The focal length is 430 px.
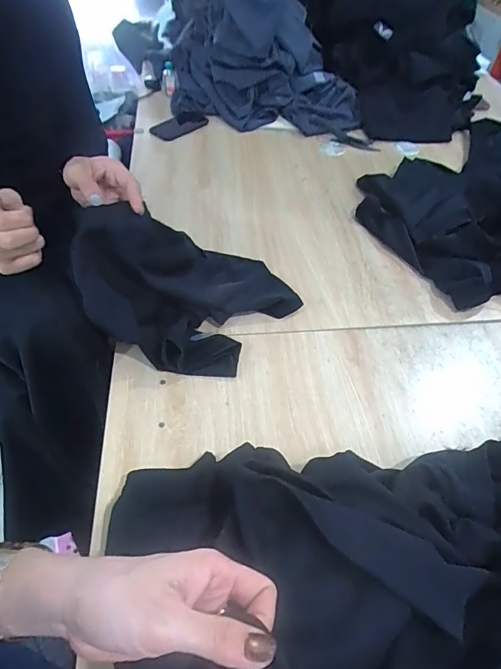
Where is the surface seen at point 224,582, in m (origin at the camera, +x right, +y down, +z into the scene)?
(-0.015, 0.145, 0.255)

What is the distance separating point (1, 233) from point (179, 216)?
16.25 inches

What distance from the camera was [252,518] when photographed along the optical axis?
37.6 centimetres

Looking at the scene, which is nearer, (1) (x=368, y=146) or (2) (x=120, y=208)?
(2) (x=120, y=208)

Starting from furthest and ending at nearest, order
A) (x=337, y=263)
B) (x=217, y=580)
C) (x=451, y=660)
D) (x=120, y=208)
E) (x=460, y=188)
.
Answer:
(x=460, y=188), (x=337, y=263), (x=120, y=208), (x=451, y=660), (x=217, y=580)

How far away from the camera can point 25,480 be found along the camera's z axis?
651 millimetres

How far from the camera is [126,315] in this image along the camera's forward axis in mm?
623

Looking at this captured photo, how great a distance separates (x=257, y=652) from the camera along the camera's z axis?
21.8 cm

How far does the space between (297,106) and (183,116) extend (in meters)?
0.30

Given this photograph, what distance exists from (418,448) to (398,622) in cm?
26.4

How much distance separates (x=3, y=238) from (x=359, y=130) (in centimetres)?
93.8

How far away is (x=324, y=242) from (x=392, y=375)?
1.023 feet

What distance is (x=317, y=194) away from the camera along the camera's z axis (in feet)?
3.02

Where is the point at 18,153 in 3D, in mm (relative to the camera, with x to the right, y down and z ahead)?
(-342, -267, 632)

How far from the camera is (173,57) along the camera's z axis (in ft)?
3.72

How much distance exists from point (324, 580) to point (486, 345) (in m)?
0.49

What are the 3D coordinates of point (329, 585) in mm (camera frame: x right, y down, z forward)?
(64, 202, 351)

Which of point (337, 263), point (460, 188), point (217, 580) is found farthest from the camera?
point (460, 188)

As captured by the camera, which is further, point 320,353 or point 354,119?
point 354,119

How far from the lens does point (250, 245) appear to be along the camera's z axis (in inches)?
31.30

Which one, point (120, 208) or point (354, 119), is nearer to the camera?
point (120, 208)

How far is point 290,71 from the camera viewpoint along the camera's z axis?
1066mm

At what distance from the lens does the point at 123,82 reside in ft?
4.92
